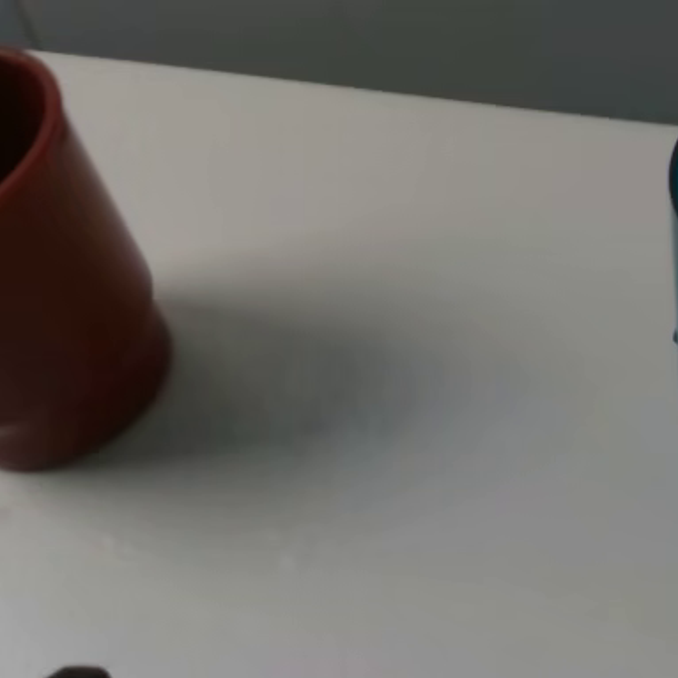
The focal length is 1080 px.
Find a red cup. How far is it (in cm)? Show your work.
Position in the image: (48, 340)
Edge pixels: (49, 73), (49, 466)
Size in the image = 466 - 73 = 393 px
Physical size ≈ 10.9 cm
Depth = focal length * physical size / size in the image = 1080 * 10.9 / 393 = 30.0 cm
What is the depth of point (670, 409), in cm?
30.6
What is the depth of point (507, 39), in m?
0.536
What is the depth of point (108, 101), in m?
0.408
